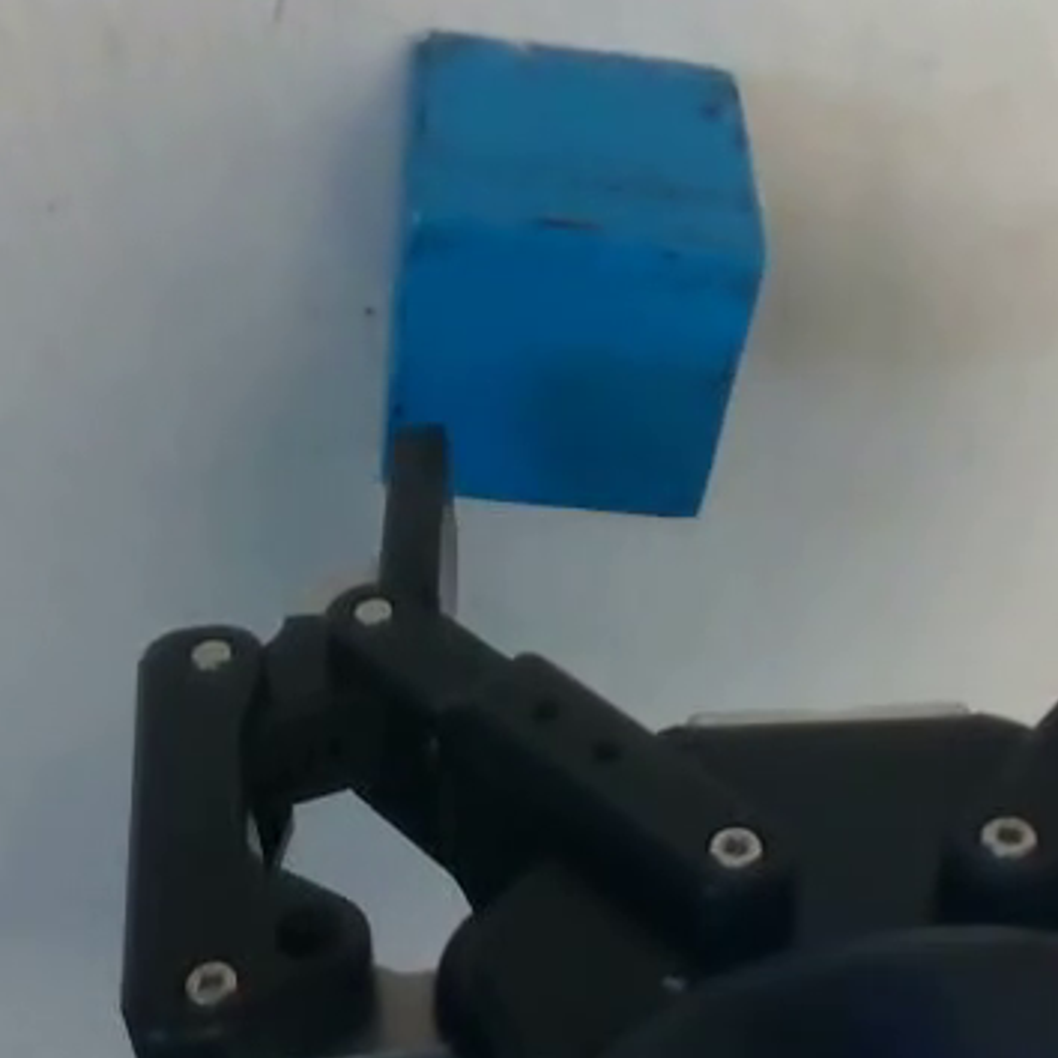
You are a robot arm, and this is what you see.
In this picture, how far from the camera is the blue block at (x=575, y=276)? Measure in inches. Around 10 in.
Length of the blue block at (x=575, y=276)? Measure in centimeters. Probably 7 cm.
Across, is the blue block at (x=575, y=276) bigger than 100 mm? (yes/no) No.
